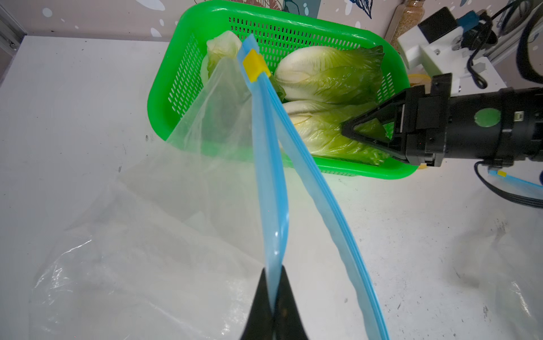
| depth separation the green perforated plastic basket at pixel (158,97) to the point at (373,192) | 10.1 cm |
